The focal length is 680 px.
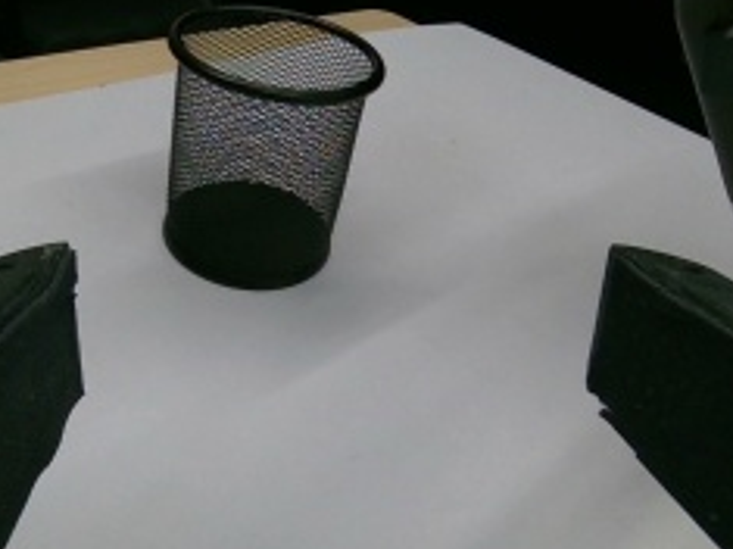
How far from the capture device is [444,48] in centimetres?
61.8

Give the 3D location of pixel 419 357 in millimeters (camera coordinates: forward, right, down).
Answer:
(301, 22, 36)

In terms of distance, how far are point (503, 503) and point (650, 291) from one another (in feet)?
0.578

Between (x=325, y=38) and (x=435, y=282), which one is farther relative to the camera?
(x=435, y=282)

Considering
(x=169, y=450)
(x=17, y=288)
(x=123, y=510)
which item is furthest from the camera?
(x=169, y=450)

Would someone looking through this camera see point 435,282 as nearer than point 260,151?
No

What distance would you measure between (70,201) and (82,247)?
0.124 ft

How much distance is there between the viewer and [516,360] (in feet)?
1.029

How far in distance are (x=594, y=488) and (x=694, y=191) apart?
11.96 inches

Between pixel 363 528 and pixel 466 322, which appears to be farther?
pixel 466 322

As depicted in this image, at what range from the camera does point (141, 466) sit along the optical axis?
8.83 inches

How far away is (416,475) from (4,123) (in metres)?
0.300

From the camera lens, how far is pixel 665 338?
0.305 ft

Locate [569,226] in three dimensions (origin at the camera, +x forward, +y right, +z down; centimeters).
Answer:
(42.0, 11.9, -2.9)

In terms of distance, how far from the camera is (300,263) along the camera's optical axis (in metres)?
0.312

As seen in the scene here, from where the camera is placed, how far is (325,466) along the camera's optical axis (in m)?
0.244

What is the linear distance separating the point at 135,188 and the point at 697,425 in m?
0.313

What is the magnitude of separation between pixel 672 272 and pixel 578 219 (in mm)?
345

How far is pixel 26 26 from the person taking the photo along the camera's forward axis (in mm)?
976

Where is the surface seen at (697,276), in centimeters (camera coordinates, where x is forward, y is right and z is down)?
(9.7, 4.4, 0.0)

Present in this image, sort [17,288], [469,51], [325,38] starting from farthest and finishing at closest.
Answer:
[469,51]
[325,38]
[17,288]

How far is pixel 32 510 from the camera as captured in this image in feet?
0.663

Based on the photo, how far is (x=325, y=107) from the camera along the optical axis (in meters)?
0.258
